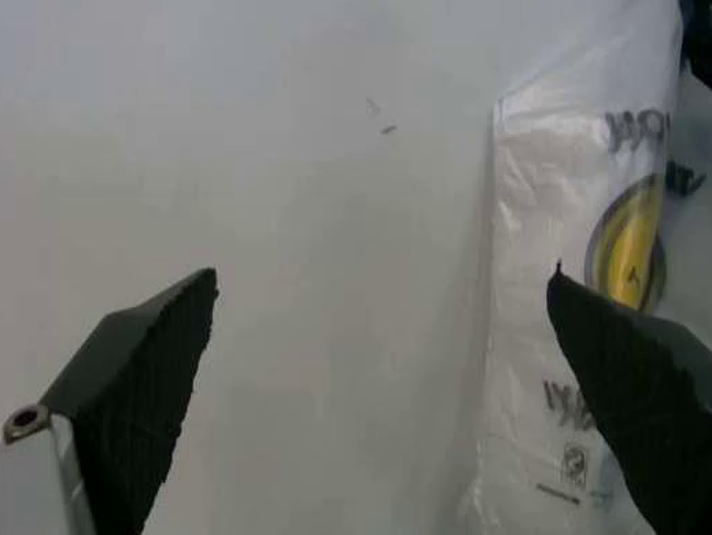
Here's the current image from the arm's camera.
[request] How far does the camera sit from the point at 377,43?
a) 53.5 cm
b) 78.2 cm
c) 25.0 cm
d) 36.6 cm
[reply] d) 36.6 cm
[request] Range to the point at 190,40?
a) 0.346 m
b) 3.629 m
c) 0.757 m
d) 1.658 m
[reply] a) 0.346 m
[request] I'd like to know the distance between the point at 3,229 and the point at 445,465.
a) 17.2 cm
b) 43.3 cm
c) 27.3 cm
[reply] b) 43.3 cm
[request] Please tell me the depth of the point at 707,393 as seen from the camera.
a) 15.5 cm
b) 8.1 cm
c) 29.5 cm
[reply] b) 8.1 cm
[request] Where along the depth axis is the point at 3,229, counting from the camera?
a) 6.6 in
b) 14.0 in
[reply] b) 14.0 in
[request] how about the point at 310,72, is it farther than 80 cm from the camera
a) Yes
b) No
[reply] b) No
